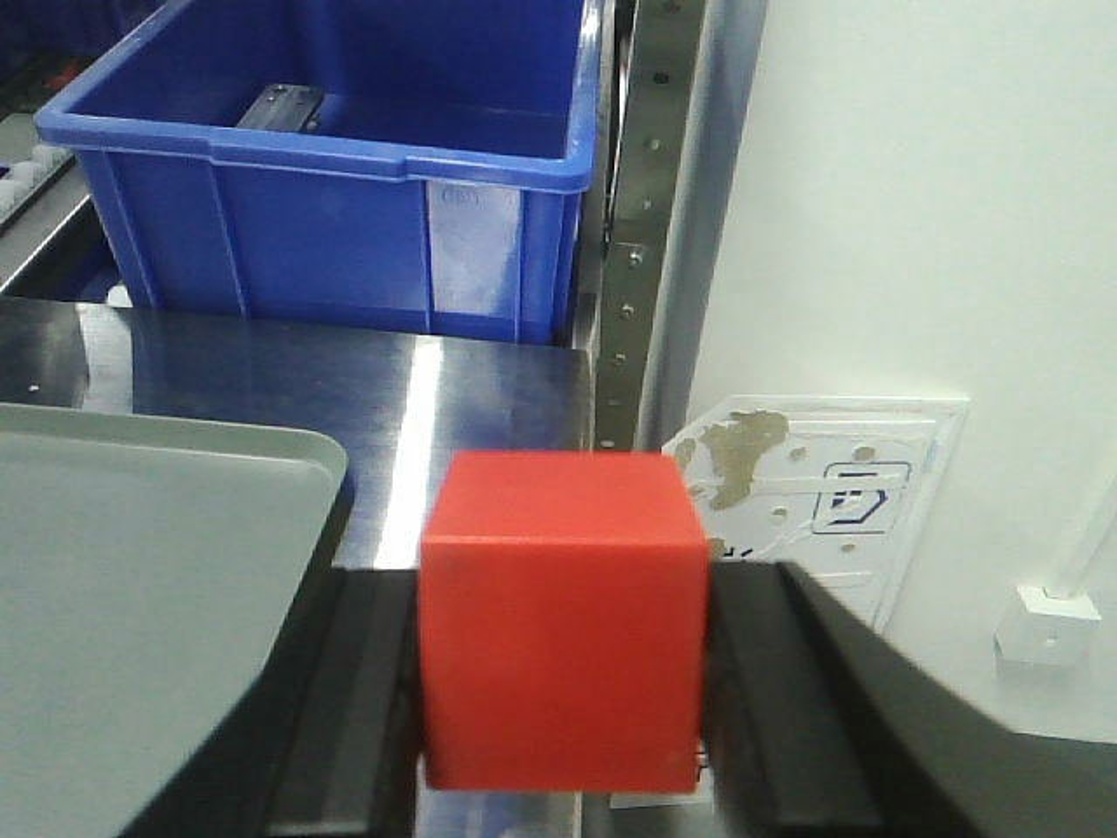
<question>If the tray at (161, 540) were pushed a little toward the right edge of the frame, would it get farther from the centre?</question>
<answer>No.</answer>
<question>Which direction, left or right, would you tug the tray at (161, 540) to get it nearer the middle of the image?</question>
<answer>Right.</answer>
